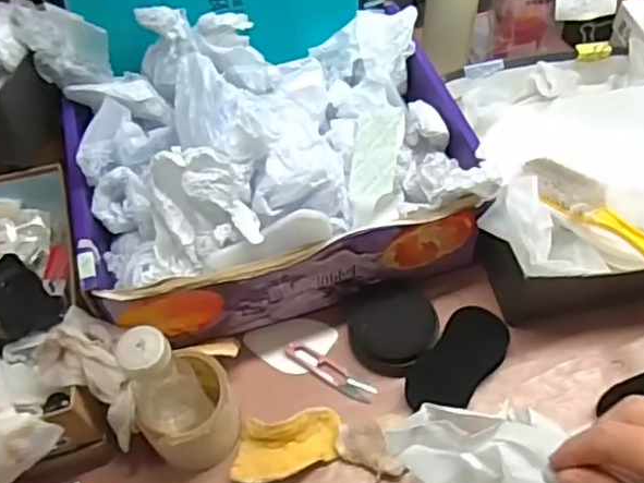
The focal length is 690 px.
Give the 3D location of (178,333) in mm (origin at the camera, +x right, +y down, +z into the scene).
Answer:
(-143, 91, 693)

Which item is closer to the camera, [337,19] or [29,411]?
[29,411]

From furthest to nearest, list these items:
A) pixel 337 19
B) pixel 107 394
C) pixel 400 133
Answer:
pixel 337 19
pixel 400 133
pixel 107 394

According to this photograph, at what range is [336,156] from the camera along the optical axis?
2.305 feet

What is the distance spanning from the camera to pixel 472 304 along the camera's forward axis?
74.3 centimetres

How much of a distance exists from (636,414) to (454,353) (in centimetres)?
35.6

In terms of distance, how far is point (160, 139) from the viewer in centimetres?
72.2

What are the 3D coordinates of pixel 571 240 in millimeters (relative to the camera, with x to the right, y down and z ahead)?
(264, -1, 720)

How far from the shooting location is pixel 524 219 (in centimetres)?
64.2

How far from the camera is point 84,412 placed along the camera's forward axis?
614 millimetres

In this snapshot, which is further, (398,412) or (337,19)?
(337,19)

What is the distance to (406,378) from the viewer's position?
681 millimetres

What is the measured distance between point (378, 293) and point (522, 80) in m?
0.34

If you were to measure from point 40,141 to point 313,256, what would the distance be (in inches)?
14.19

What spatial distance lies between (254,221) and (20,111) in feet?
0.95

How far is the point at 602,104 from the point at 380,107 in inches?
11.29

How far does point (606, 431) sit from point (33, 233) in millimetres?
646

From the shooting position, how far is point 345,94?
0.75m

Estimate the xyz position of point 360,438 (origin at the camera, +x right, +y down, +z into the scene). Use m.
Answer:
(0.036, 0.186, 0.652)

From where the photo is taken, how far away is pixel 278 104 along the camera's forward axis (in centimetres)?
70.7

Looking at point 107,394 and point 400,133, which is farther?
point 400,133

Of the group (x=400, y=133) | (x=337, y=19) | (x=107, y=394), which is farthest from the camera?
(x=337, y=19)

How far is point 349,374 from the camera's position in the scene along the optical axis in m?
0.71
